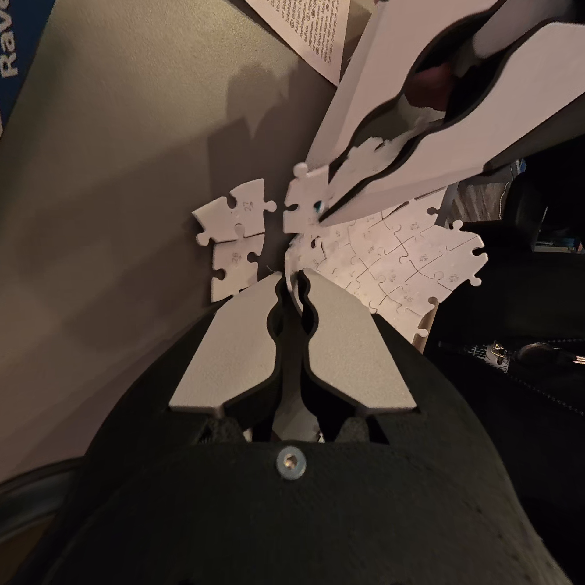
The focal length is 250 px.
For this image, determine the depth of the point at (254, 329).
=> 3.4in
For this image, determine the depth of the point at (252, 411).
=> 2.7in
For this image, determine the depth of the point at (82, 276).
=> 3.4in
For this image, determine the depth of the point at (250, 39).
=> 4.2in
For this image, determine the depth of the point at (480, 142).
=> 3.4in
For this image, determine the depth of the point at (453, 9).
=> 3.0in
